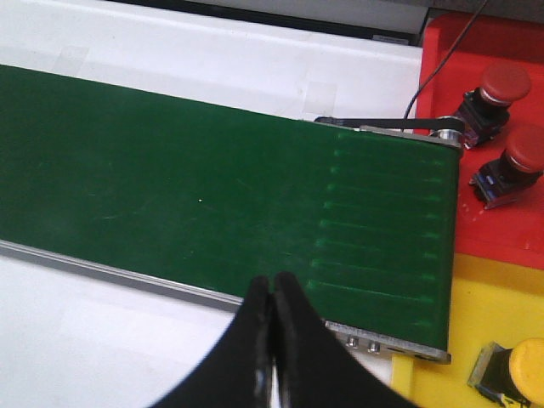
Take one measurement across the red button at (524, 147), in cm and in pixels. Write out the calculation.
Real size ≈ 3.5 cm
Edge pixels: (524, 125), (524, 172)
Apparent size = 172 - 125 = 47 px
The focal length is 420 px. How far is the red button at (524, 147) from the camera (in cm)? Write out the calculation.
Depth = focal length · real size / apparent size = 420 · 3.5 / 47 = 31.3 cm
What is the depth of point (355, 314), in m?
0.269
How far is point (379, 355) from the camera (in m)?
0.318
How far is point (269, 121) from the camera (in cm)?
33.5
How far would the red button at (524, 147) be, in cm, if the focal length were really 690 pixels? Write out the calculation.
Depth = focal length · real size / apparent size = 690 · 3.5 / 47 = 51.4 cm
